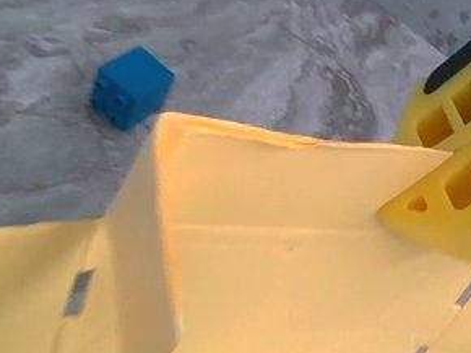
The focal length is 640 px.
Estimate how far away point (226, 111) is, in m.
0.459
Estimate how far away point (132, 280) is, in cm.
13.5
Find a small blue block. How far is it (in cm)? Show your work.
Pixel: (130, 87)
Opposite edges: (104, 118), (157, 58)
Size in the image = √((157 - 104)² + (118 - 58)²) = 80 px
Real size ≈ 5.0 cm
Distance from the camera = focal length × real size / size in the image = 640 × 5.0 / 80 = 40.0 cm
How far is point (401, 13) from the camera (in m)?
0.717
